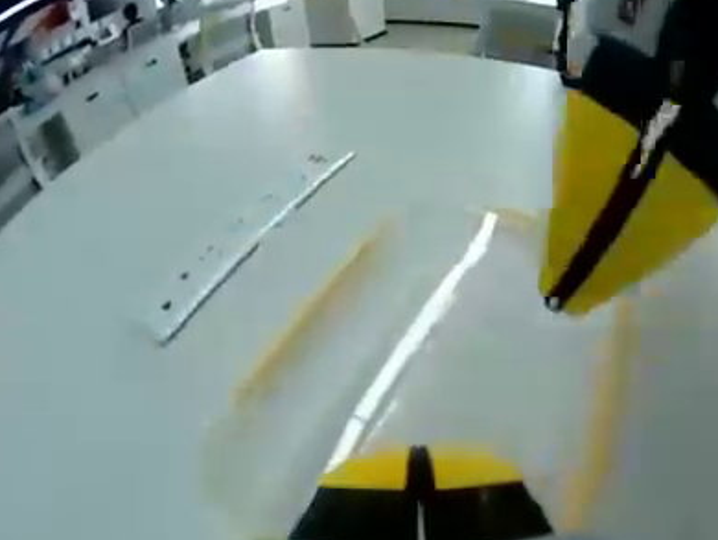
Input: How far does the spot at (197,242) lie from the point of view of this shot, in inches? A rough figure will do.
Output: About 14 inches.
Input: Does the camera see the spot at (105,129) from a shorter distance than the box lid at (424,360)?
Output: No.
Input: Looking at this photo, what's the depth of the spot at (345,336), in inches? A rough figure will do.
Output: About 10 inches.
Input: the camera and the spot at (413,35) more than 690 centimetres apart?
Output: No.
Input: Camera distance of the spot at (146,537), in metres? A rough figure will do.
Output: About 0.17 metres.
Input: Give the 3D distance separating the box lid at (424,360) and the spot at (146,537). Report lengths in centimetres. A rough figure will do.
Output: About 22 centimetres.
